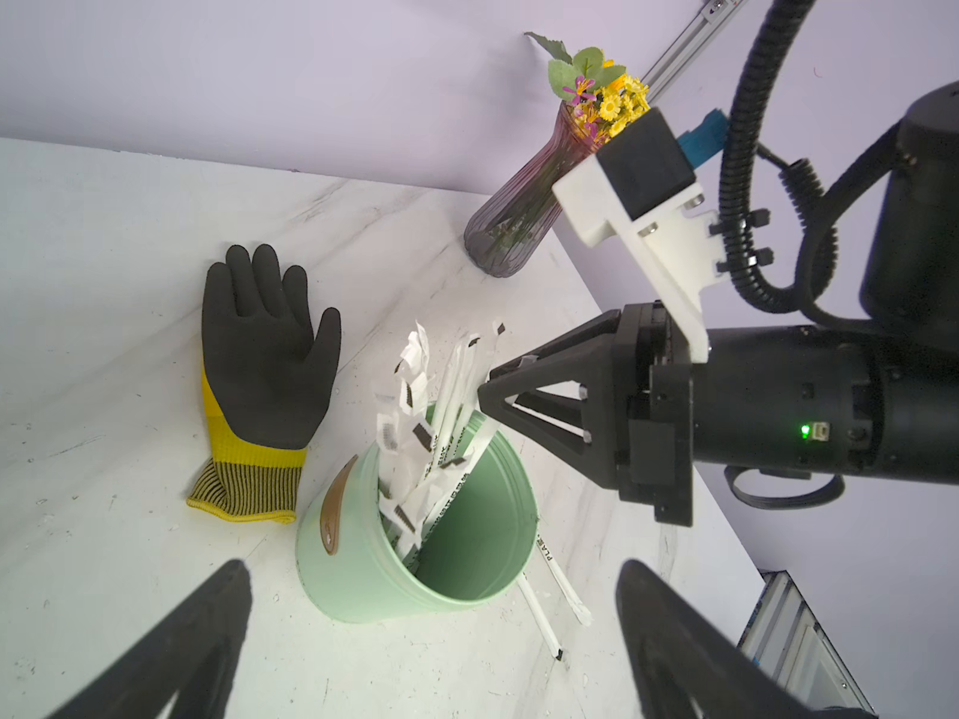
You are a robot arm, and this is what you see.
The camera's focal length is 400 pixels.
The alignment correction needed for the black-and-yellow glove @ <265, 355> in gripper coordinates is 0.150 metres to the left and 0.071 metres down.
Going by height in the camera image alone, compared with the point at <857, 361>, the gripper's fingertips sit lower.
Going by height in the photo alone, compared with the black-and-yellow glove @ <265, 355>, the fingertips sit lower.
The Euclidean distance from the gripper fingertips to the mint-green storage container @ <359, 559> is 0.135 metres.
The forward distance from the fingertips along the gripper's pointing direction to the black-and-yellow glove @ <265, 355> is 0.250 metres.
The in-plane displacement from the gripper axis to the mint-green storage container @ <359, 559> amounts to 0.042 metres to the left and 0.098 metres down.
